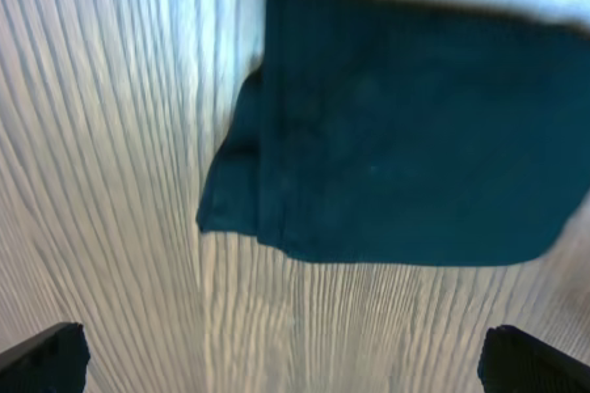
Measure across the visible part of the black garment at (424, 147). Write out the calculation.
True span ~ 13.6 cm
Edges: (406, 262), (446, 9)
Apparent span = sqrt((446 - 406)**2 + (262 - 9)**2) = 256 px
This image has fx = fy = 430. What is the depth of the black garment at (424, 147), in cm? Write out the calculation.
Distance = focal length * true span / apparent span = 430 * 13.6 / 256 = 22.8 cm
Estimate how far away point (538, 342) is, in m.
0.079
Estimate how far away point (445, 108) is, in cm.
20.7
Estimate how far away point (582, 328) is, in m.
0.328
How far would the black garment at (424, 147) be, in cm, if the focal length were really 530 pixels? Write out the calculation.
Distance = focal length * true span / apparent span = 530 * 13.6 / 256 = 28.2 cm
